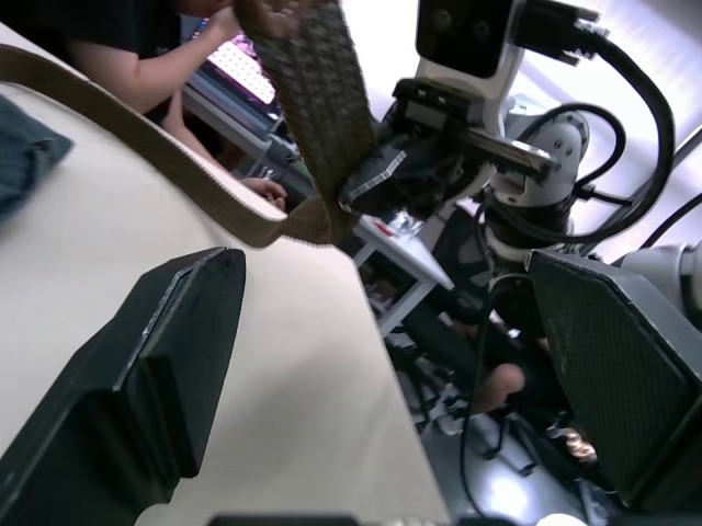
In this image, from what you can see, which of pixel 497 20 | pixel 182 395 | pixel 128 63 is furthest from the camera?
pixel 128 63

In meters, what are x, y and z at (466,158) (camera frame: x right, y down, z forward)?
(0.058, -0.051, 0.215)

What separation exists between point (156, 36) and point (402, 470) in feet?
2.924

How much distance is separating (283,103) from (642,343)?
0.135 metres

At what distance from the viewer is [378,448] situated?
289mm

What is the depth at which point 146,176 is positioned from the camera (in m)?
0.362

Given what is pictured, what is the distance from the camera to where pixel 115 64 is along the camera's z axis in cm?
74.6

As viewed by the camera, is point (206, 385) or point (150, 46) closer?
point (206, 385)

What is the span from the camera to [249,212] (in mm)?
330

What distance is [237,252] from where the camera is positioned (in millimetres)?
100

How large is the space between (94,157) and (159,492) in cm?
33.1

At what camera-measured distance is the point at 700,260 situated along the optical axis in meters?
0.270

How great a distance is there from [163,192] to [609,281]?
0.356 metres

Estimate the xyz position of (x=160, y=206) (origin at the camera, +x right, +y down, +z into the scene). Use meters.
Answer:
(-0.147, -0.043, 0.337)

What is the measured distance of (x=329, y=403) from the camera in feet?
0.955

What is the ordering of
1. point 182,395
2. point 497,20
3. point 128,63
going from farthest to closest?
point 128,63, point 497,20, point 182,395

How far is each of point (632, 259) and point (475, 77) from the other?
7.88 inches

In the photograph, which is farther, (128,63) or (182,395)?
(128,63)

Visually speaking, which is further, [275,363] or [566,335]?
[275,363]

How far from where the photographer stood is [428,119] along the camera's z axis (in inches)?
8.23

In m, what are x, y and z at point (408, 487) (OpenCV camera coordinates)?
(0.038, 0.145, 0.278)

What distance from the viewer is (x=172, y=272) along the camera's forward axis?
0.243ft

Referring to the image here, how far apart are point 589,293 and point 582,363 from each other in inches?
0.52
